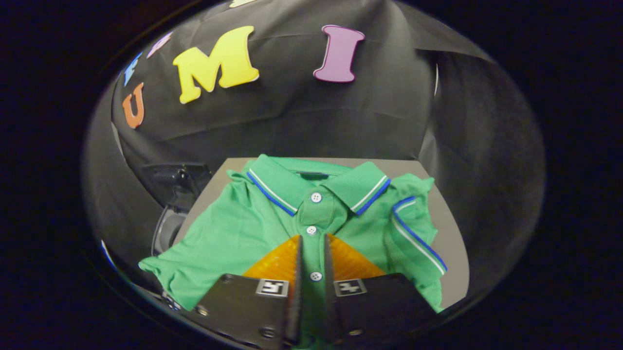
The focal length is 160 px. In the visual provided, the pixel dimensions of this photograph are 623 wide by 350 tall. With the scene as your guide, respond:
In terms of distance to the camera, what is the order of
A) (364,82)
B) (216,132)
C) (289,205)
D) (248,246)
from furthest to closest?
1. (216,132)
2. (364,82)
3. (289,205)
4. (248,246)

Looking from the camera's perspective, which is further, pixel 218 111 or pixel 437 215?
pixel 218 111

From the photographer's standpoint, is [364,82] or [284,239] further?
[364,82]

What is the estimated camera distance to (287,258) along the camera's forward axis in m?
0.10

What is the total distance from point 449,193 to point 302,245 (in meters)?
0.56

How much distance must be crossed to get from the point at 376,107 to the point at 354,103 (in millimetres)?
90

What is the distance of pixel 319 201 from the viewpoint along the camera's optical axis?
150mm

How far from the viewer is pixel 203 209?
0.598ft

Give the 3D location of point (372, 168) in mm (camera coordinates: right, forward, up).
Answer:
(62, 164, 10)

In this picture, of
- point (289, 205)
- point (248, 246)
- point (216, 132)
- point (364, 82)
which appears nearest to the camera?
point (248, 246)

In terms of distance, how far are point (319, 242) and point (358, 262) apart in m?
0.05

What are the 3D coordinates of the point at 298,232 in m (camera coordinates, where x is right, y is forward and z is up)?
(-0.016, 0.140, -0.060)

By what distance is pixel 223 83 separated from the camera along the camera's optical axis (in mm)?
384

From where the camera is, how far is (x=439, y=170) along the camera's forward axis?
0.43 metres

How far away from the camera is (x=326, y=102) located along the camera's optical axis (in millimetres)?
508

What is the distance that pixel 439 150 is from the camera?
1.391ft

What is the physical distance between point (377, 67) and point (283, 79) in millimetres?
344

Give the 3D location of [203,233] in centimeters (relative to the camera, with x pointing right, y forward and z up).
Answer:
(-12.4, 12.8, -7.1)

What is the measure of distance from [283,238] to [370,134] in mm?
587

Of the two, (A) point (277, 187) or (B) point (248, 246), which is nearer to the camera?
(B) point (248, 246)

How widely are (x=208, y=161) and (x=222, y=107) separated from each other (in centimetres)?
32.2

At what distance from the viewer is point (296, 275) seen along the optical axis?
0.08 metres

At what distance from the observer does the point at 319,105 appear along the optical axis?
51.6cm
